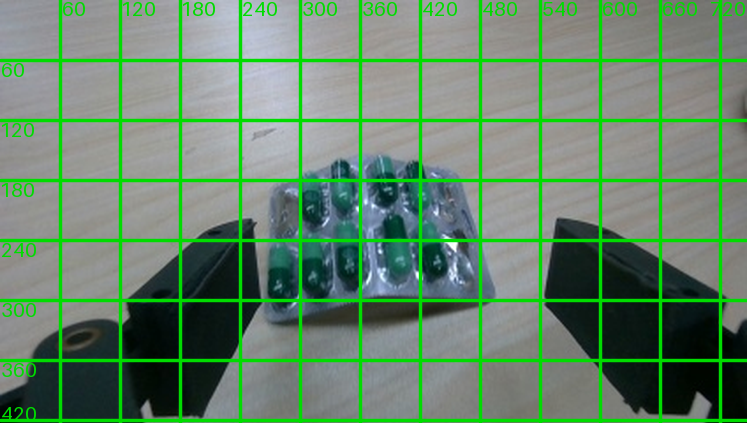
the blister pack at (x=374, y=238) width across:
7.6 centimeters.
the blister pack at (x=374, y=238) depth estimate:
12.5 centimeters.
